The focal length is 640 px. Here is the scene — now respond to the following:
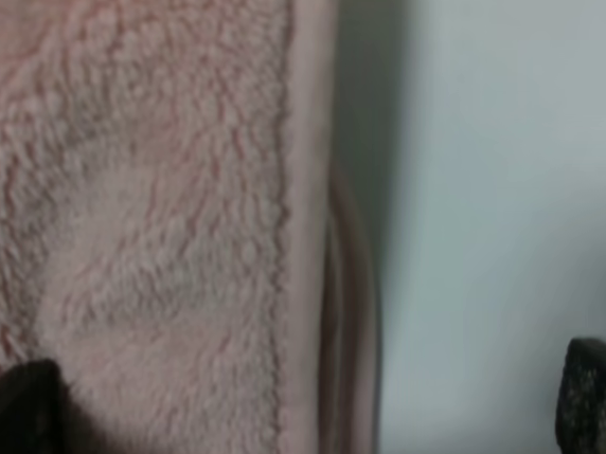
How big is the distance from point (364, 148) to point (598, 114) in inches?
1.59

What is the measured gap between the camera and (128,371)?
0.341 ft

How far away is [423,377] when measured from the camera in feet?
0.410

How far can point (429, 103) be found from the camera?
0.362ft

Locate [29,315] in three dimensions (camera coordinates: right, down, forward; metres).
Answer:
(-0.044, 0.014, 0.103)

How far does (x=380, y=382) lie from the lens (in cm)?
12.5

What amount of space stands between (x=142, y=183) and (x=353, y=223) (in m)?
0.037

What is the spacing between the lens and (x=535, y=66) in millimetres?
110

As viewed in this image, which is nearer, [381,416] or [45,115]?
[45,115]

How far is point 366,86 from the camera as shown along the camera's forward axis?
110 millimetres

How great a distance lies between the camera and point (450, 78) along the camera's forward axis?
11.0 cm

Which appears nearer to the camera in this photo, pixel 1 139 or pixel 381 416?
pixel 1 139

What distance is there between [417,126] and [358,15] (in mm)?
21

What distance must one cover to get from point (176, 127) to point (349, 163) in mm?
32

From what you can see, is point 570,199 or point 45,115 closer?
point 45,115

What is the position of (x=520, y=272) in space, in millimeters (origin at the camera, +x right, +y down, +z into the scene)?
(40, 8, 120)

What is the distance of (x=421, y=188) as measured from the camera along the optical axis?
0.114 meters

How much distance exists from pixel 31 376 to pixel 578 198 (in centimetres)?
9.7

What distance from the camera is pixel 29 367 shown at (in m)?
0.102

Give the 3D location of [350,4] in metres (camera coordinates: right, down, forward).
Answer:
(0.008, -0.037, 0.107)

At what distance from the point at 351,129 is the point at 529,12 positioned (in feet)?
0.114
